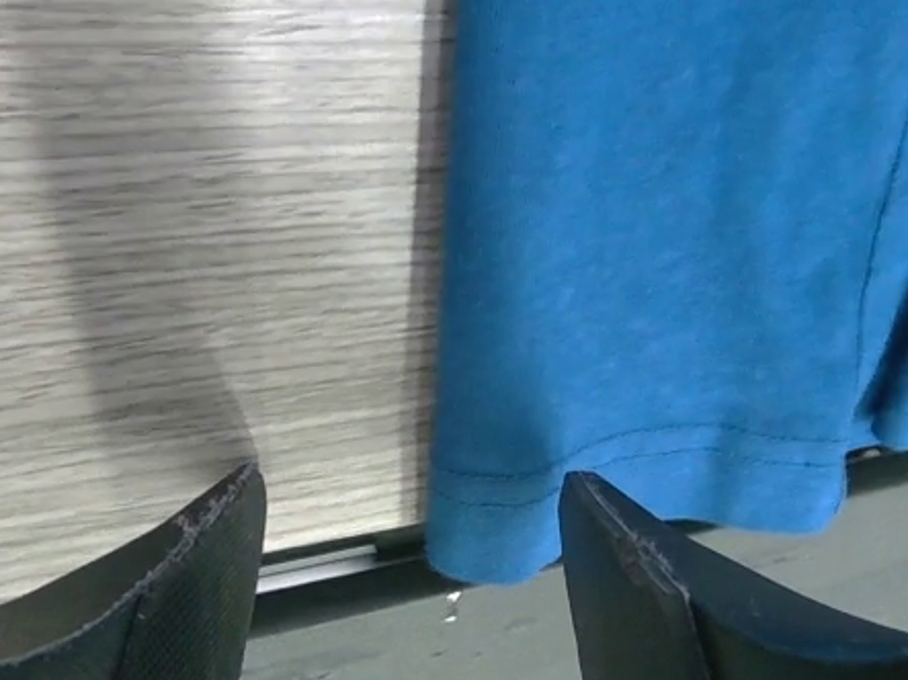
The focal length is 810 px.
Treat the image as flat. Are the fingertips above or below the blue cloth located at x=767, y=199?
below
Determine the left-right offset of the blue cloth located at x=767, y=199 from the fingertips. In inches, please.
2.7 in to the right
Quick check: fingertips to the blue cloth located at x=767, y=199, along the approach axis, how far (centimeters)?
roughly 4.5 cm
